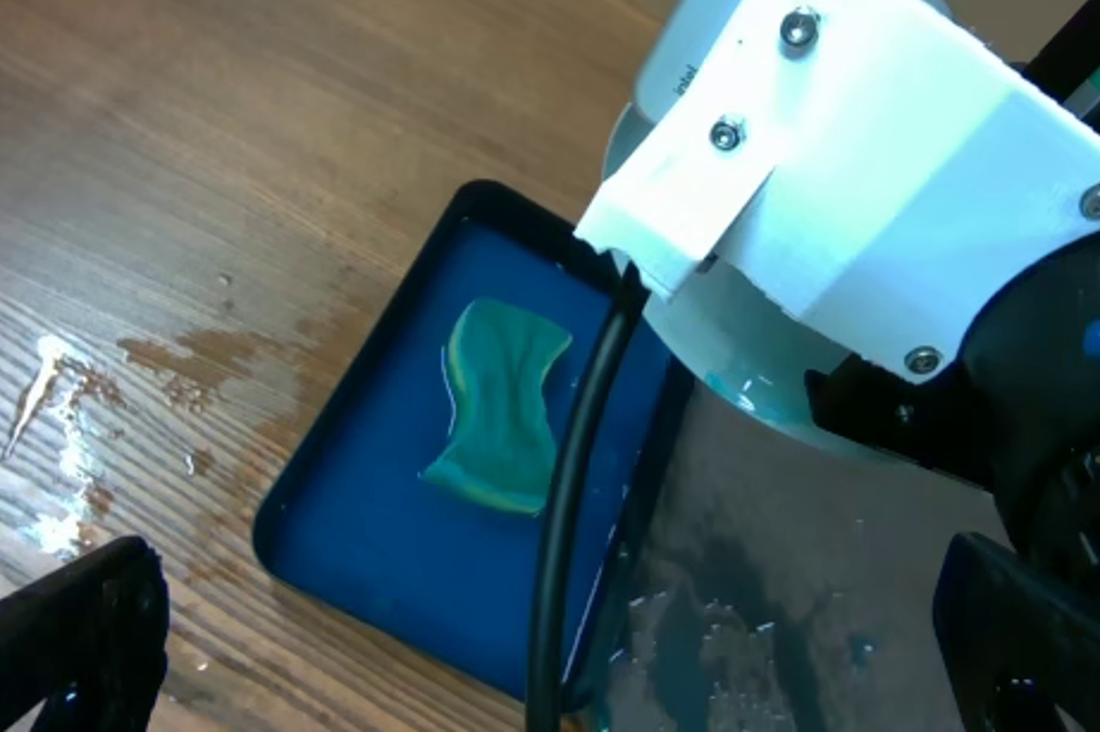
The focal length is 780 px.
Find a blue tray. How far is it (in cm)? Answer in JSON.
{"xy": [404, 554], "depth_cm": 40.5}
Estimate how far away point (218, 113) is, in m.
0.49
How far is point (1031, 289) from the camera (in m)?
0.12
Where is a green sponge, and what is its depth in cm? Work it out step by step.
Position in the image: (495, 461)
Endpoints: (482, 504), (516, 309)
Size in pixels = √((516 − 482)² + (504 − 309)²) = 198 px
Actual size ≈ 11.5 cm
Depth = focal length × actual size / size in pixels = 780 × 11.5 / 198 = 45.3 cm
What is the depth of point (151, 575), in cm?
9.3
